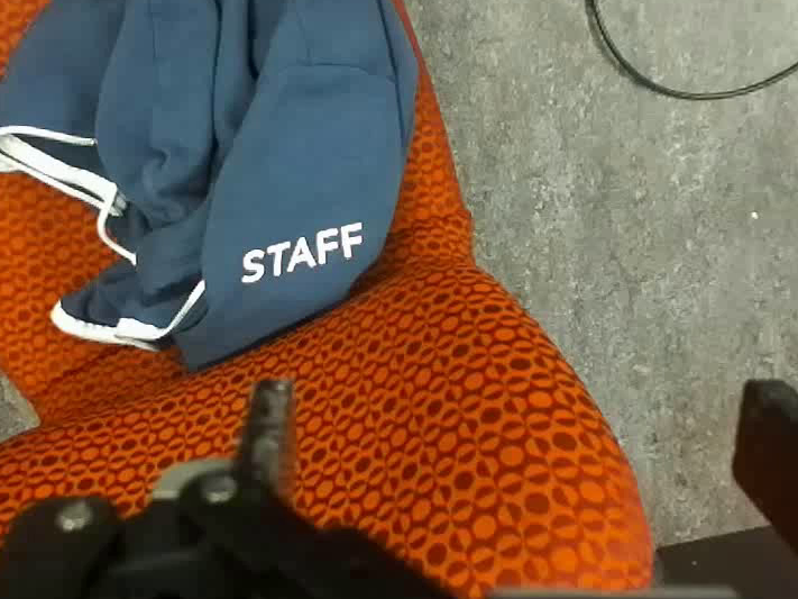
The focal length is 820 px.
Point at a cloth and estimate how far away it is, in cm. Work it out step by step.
Position in the image: (202, 96)
Endpoints: (11, 61), (402, 170)
Size in the image = sqrt((402 - 11)^2 + (170 - 61)^2) = 406 px
Actual size: about 32.8 cm
Distance from the camera = focal length * actual size / size in the image = 820 * 32.8 / 406 = 66.2 cm
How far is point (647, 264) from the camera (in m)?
1.312
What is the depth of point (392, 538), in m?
0.458
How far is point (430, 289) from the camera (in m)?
0.588
